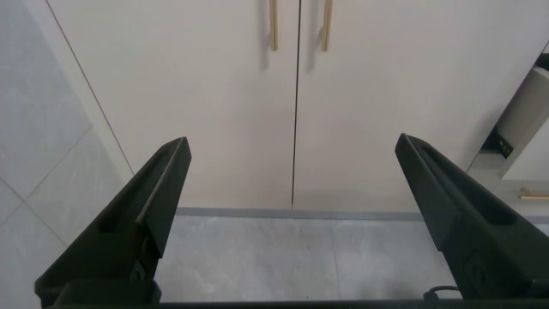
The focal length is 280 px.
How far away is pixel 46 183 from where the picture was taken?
1.597 feet

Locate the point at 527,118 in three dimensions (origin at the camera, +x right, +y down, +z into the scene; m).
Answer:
(0.458, -0.068, 0.493)

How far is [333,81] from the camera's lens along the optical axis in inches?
19.36

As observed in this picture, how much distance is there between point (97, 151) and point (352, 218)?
27.71 inches

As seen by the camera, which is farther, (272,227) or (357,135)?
(272,227)

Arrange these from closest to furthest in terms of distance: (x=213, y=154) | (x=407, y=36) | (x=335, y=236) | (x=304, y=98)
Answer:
(x=407, y=36)
(x=304, y=98)
(x=213, y=154)
(x=335, y=236)

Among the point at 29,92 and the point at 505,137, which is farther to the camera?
the point at 505,137

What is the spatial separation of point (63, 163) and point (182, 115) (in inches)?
9.23

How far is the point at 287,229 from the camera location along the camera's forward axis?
84.1cm

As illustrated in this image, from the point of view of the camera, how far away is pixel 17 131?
0.43 metres

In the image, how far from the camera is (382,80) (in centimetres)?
48.6

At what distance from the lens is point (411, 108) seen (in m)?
0.53

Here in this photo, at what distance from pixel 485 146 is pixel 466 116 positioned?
115 mm

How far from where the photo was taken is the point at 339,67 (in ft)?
1.55

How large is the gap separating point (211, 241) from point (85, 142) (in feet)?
1.39

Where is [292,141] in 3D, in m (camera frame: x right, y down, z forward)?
(0.043, -0.033, 0.590)

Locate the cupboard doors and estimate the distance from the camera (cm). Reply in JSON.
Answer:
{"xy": [387, 86], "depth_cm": 49.5}

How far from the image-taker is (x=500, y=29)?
42.4 centimetres
